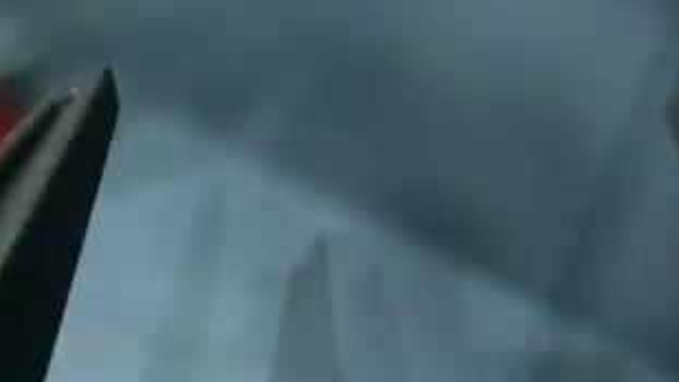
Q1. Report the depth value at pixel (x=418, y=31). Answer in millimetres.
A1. 294

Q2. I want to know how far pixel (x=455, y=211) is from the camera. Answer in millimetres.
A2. 251

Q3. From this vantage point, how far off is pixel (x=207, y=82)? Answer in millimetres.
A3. 281

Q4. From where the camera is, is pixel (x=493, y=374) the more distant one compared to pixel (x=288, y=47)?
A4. No

